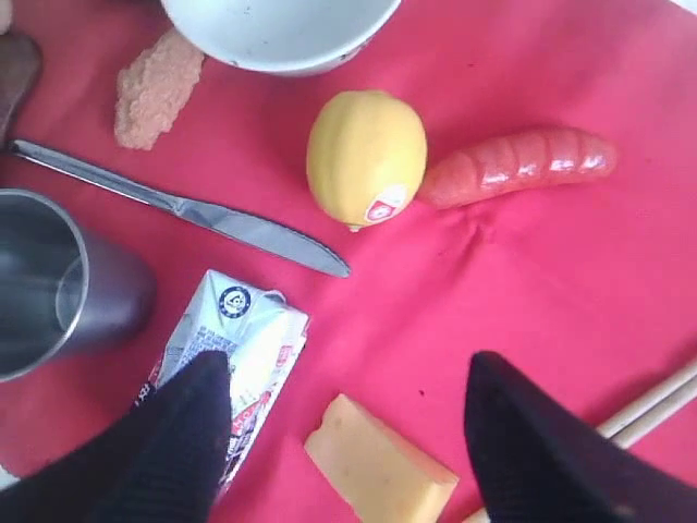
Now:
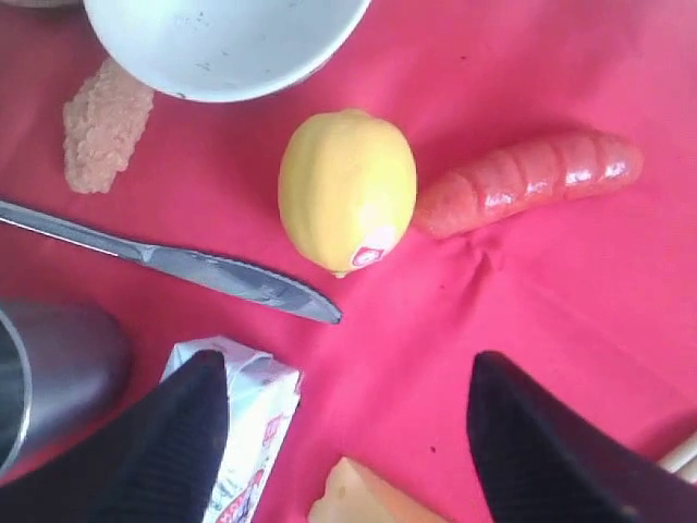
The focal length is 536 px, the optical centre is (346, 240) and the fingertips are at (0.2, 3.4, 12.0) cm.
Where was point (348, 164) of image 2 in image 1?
[371, 130]
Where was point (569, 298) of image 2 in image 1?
[548, 269]
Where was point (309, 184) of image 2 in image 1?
[338, 142]
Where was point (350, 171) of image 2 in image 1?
[373, 133]
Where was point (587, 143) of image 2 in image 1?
[572, 136]
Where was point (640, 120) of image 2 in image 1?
[618, 126]
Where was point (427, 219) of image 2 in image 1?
[432, 189]
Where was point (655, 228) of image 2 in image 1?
[624, 216]
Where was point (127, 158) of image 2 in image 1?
[172, 121]
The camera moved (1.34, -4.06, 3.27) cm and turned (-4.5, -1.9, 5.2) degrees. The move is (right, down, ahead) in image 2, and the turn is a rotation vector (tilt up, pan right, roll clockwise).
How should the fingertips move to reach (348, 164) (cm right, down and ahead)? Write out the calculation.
Same point in image 1: (371, 130)
Lens distortion: small
Corrected for the turn = (371, 130) rotated by (4.5, 1.9, -5.2) degrees = (377, 82)
Disparity in y = 82 - 164 = -82 px
Pixels from centre = 82 - 240 = -158 px
Depth = (focal length · move down - pixels from centre · move ahead) / disparity = (536 · (-4.06) - (-158) · 3.27) / (-82) = (-2176.16 - (-516.66)) / (-82) = -1659.5 / (-82) = 20.2 cm
Right of the camera = (x - centre x) · depth / focal length = (348 - 346) · 20.2 / 536 = 0.1 cm
Down from the camera = (y - centre y) · depth / focal length = (164 - 240) · 20.2 / 536 = -2.9 cm
From the fingertips = (right, down, depth) - fingertips = (0.1, -2.9, 20.2) - (0.2, 3.4, 12.0) = (-0.1, -6.3, 8.2) cm
Would the fingertips close on that exact spot? no
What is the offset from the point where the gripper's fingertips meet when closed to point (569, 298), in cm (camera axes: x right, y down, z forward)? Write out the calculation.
Same point in image 1: (548, 269)
Lens distortion: small
Corrected for the turn = (548, 269) rotated by (4.5, 1.9, -5.2) degrees = (568, 208)
Disparity in y = 208 - 298 = -90 px
Pixels from centre = 208 - 240 = -32 px
Depth = (focal length · move down - pixels from centre · move ahead) / disparity = (536 · (-4.06) - (-32) · 3.27) / (-90) = (-2176.16 - (-104.64)) / (-90) = -2071.52 / (-90) = 23.0 cm
Right of the camera = (x - centre x) · depth / focal length = (569 - 346) · 23.0 / 536 = 9.6 cm
Down from the camera = (y - centre y) · depth / focal length = (298 - 240) · 23.0 / 536 = 2.5 cm
From the fingertips = (right, down, depth) - fingertips = (9.6, 2.5, 23.0) - (0.2, 3.4, 12.0) = (9.4, -0.9, 11.0) cm
Would the fingertips close on that exact spot? no
